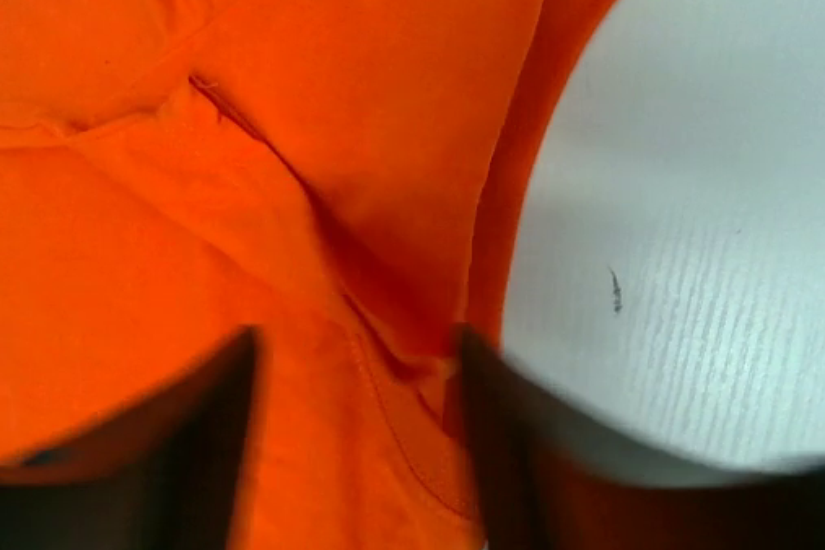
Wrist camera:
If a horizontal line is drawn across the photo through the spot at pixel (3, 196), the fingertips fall below it.
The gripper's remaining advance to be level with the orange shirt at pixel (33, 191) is 10.9cm.
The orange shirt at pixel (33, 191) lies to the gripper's left.
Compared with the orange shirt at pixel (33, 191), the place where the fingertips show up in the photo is lower.
